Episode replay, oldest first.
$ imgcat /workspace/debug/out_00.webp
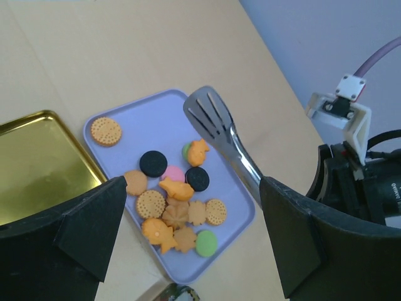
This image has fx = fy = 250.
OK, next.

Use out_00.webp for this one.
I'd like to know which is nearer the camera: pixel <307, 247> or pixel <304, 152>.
Pretty sure it's pixel <307, 247>.
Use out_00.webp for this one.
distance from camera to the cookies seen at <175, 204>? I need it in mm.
That's 389 mm.
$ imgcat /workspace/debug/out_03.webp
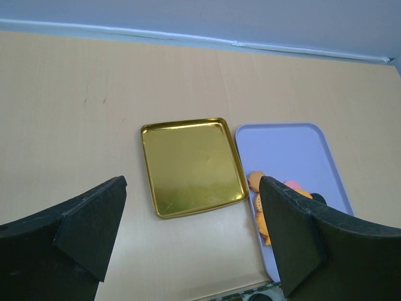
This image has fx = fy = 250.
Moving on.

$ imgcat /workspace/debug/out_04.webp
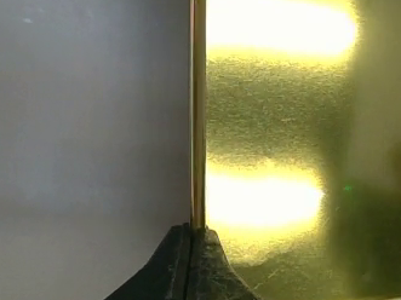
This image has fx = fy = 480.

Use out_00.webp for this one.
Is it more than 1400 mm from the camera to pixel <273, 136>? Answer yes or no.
No.
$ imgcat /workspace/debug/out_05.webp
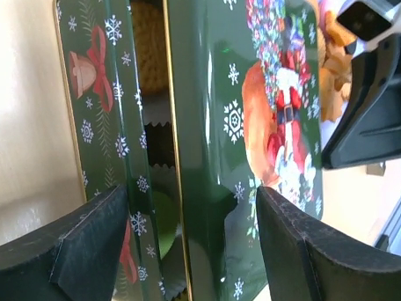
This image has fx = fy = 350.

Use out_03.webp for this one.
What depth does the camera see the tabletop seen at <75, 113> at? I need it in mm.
439 mm or so.
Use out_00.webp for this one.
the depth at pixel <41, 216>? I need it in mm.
I'd say 88 mm.
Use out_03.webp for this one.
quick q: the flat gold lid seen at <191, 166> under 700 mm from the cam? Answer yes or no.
Yes.
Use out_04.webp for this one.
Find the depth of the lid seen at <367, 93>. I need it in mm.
About 158 mm.
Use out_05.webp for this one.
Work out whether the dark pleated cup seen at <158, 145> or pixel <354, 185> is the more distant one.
It would be pixel <354, 185>.
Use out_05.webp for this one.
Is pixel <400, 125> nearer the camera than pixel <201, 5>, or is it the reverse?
Going with pixel <201, 5>.
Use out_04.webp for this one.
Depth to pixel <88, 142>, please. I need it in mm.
165 mm, roughly.
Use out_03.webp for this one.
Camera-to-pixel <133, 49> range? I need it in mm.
I'd estimate 529 mm.
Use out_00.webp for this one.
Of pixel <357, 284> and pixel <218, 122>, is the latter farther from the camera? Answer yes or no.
Yes.
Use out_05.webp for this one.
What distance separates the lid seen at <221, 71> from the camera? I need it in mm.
It's 135 mm away.
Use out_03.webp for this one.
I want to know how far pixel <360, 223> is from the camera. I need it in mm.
Depth: 75 mm.
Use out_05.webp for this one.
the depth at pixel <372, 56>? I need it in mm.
Its depth is about 305 mm.
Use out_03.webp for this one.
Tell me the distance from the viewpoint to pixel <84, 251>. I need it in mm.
Close to 99 mm.
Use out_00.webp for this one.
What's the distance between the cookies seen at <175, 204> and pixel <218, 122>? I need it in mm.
185 mm or so.
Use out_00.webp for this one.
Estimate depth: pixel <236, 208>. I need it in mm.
479 mm from the camera.
